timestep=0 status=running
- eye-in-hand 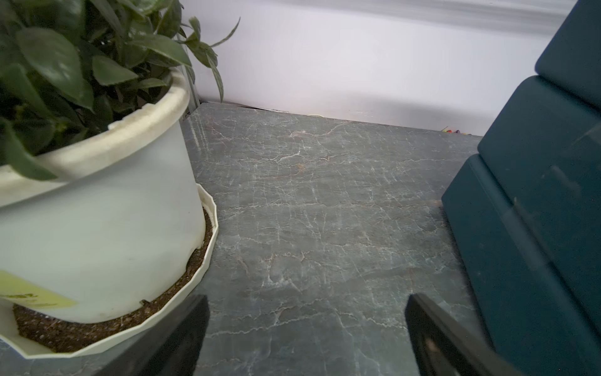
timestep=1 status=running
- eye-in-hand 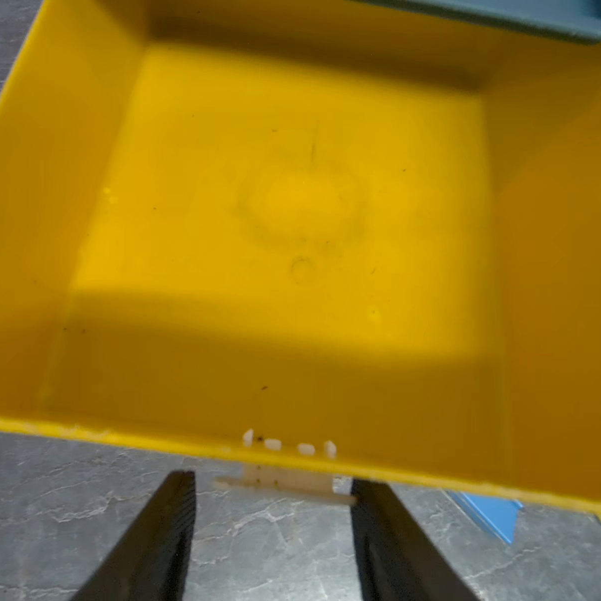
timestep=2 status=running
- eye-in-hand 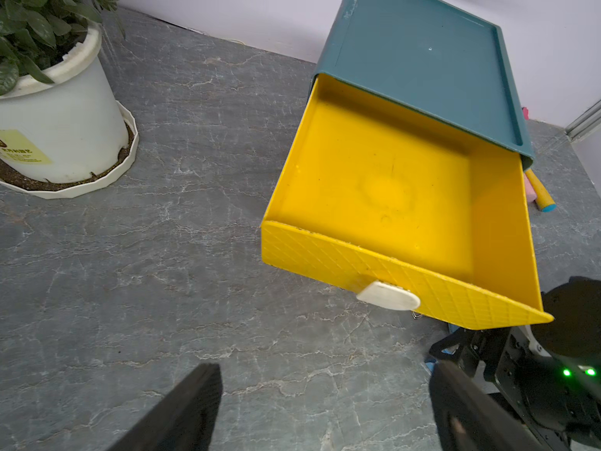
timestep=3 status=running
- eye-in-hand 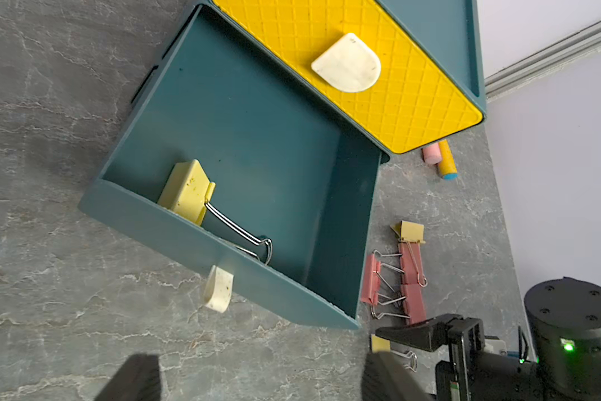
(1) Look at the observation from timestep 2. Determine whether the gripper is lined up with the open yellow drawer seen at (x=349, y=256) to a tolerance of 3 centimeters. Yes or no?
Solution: yes
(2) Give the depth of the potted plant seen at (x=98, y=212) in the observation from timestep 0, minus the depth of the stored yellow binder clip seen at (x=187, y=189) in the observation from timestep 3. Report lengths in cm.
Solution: -14.3 centimeters
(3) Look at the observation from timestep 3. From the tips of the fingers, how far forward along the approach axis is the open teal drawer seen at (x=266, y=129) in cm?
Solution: 23.8 centimeters
